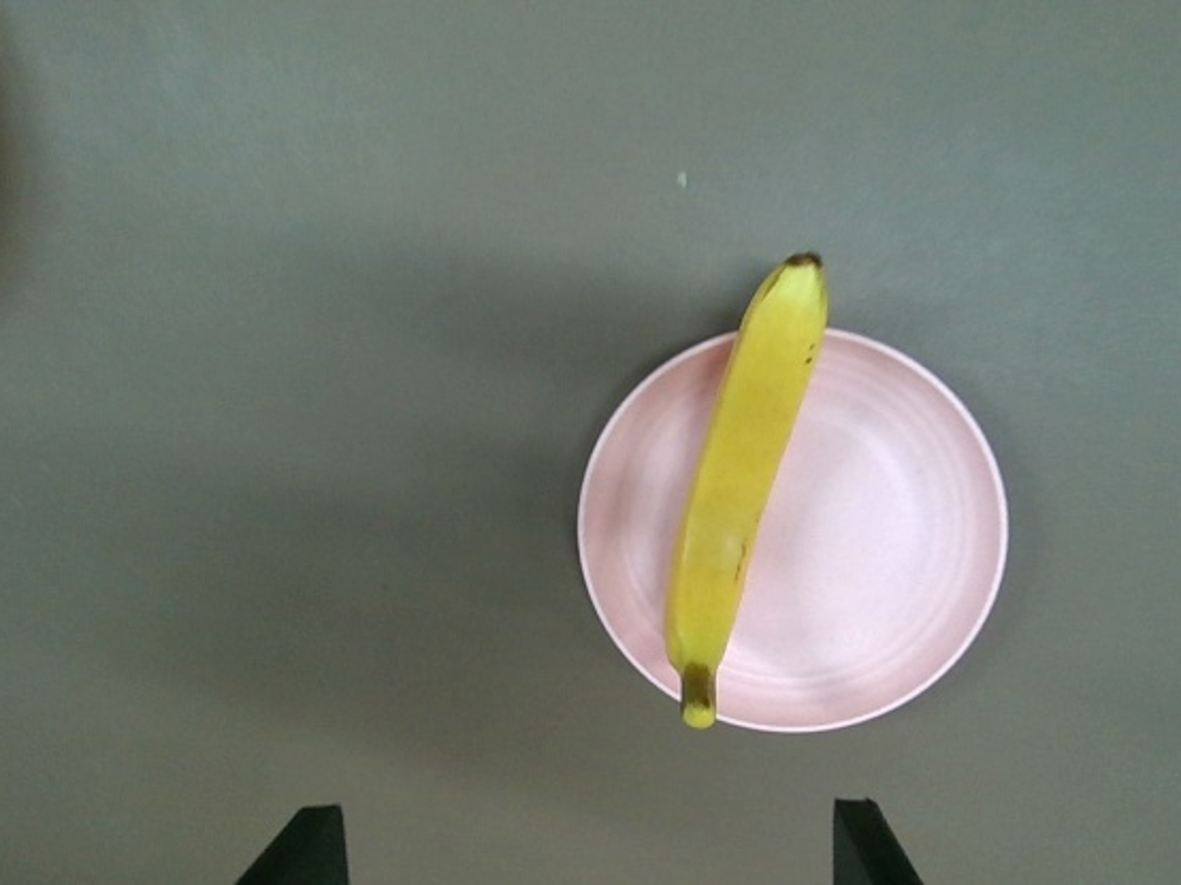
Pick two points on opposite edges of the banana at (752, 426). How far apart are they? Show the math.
Physical size ≈ 18.6 cm
Edges: (681, 678), (802, 254)
Size in pixels = √((802 − 681)² + (678 − 254)²) = 441 px
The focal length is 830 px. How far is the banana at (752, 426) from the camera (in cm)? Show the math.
Distance from the camera = focal length × physical size ÷ size in pixels = 830 × 18.6 ÷ 441 = 35.0 cm
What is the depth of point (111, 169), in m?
0.416
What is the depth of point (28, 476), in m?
0.474
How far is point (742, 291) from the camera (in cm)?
38.0
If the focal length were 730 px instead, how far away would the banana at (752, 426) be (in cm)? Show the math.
Distance from the camera = focal length × physical size ÷ size in pixels = 730 × 18.6 ÷ 441 = 30.8 cm
